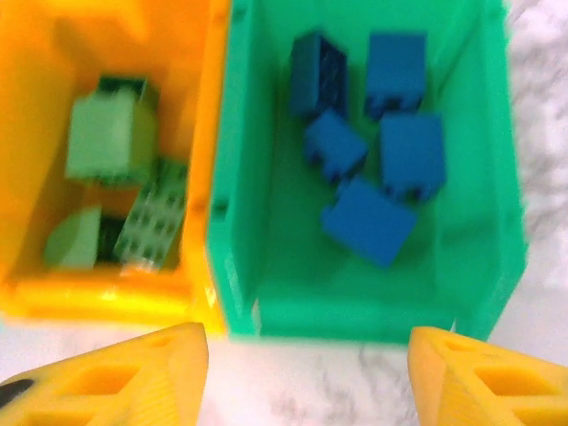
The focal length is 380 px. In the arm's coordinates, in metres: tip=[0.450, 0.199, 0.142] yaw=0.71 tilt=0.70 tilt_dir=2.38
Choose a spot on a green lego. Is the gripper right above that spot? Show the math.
Green lego: pixel (147, 236)
Where the gripper would land: (324, 325)
Gap right in the picture ≈ -0.098 m
Gap up in the picture ≈ 0.045 m
Picture right, in the arm's axes = (cos(yaw), sin(yaw)) = (cos(0.71), sin(0.71)) = (0.758, 0.652)
Picture up, in the arm's axes = (-sin(yaw), cos(yaw)) = (-0.652, 0.758)
Move = gap right · picture right + gap up · picture up = -0.098 · (0.758, 0.652) + 0.045 · (-0.652, 0.758) = (-0.104, -0.030) m
New position = tip + move = (0.450, 0.199) + (-0.104, -0.030) = (0.346, 0.169) m
Distance to move = √((-0.104)² + (-0.030)²) = 0.108 m
Lined up (within 0.02 m)? 0.108 ≥ 0.02, so no
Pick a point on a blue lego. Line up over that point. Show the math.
Blue lego: pixel (365, 220)
Where the gripper would land: (324, 325)
Gap right in the picture ≈ 0.020 m
Gap up in the picture ≈ 0.050 m
Picture right, in the arm's axes = (cos(yaw), sin(yaw)) = (cos(0.71), sin(0.71)) = (0.758, 0.652)
Picture up, in the arm's axes = (-sin(yaw), cos(yaw)) = (-0.652, 0.758)
Move = gap right · picture right + gap up · picture up = 0.020 · (0.758, 0.652) + 0.050 · (-0.652, 0.758) = (-0.017, 0.051) m
New position = tip + move = (0.450, 0.199) + (-0.017, 0.051) = (0.433, 0.250) m
Distance to move = √((-0.017)² + 0.051²) = 0.054 m
Lined up before the move (within 0.02 m)? 0.054 ≥ 0.02, so no
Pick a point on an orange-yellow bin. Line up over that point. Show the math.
Orange-yellow bin: pixel (75, 24)
Where the gripper would land: (324, 325)
Gap right in the picture ≈ -0.135 m
Gap up in the picture ≈ 0.159 m
Picture right, in the arm's axes = (cos(yaw), sin(yaw)) = (cos(0.71), sin(0.71)) = (0.758, 0.652)
Picture up, in the arm's axes = (-sin(yaw), cos(yaw)) = (-0.652, 0.758)
Move = gap right · picture right + gap up · picture up = -0.135 · (0.758, 0.652) + 0.159 · (-0.652, 0.758) = (-0.206, 0.033) m
New position = tip + move = (0.450, 0.199) + (-0.206, 0.033) = (0.244, 0.232) m
Distance to move = √((-0.206)² + 0.033²) = 0.209 m
Lined up before the move (within 0.02 m)? 0.209 ≥ 0.02, so no
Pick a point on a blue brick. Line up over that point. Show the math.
Blue brick: pixel (320, 74)
Where the gripper would land: (324, 325)
Gap right in the picture ≈ -0.001 m
Gap up in the picture ≈ 0.134 m
Picture right, in the arm's axes = (cos(yaw), sin(yaw)) = (cos(0.71), sin(0.71)) = (0.758, 0.652)
Picture up, in the arm's axes = (-sin(yaw), cos(yaw)) = (-0.652, 0.758)
Move = gap right · picture right + gap up · picture up = -0.001 · (0.758, 0.652) + 0.134 · (-0.652, 0.758) = (-0.088, 0.101) m
New position = tip + move = (0.450, 0.199) + (-0.088, 0.101) = (0.362, 0.300) m
Distance to move = √((-0.088)² + 0.101²) = 0.134 m
Lined up before the move (within 0.02 m)? 0.134 ≥ 0.02, so no
